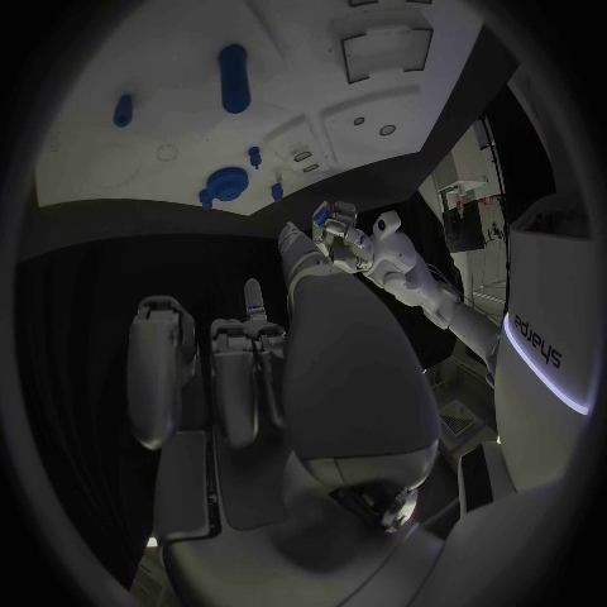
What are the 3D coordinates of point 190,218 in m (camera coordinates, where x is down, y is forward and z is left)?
(-0.134, 0.283, 0.214)

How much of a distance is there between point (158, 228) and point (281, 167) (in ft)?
0.822

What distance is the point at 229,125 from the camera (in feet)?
0.399

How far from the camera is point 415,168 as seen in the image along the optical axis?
297 mm

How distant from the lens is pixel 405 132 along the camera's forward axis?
16.9cm

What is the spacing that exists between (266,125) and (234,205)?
0.190 m

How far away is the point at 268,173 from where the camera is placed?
238mm

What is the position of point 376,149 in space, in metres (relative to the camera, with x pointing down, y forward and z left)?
(-0.200, 0.219, -0.128)

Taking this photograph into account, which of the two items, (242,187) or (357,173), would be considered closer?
(242,187)

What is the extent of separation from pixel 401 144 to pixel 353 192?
216 millimetres

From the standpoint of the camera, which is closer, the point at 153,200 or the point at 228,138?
the point at 228,138

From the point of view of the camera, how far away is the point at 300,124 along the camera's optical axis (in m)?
0.152

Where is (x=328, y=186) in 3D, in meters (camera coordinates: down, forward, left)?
(-0.211, 0.350, -0.068)

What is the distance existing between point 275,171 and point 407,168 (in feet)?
1.009

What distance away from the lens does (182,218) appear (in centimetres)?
26.9

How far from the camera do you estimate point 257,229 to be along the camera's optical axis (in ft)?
1.731

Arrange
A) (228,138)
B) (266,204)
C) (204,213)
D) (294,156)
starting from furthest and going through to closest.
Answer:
(266,204), (204,213), (294,156), (228,138)

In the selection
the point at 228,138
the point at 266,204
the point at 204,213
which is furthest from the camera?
the point at 266,204

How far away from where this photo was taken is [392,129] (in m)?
0.165

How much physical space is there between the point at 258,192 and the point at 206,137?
0.567ft

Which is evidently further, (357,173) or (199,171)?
(357,173)

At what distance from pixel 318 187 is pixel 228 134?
25.2 centimetres

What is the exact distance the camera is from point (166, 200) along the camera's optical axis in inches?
7.52
